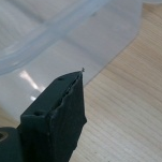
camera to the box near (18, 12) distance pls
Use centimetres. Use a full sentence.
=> Relative to the camera, the box near (18, 12) sits at a depth of 31.1 centimetres.
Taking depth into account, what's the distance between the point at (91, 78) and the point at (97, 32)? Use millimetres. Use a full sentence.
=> In the real scene, the point at (91, 78) and the point at (97, 32) are separated by 64 millimetres, point to point.
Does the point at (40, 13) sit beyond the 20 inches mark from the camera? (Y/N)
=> N
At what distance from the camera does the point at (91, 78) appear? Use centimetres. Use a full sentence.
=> Measured from the camera, the point at (91, 78) is 24.6 centimetres away.
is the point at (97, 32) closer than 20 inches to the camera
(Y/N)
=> Y
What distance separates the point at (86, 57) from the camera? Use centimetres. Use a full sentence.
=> Seen from the camera, the point at (86, 57) lies at a depth of 26.2 centimetres.
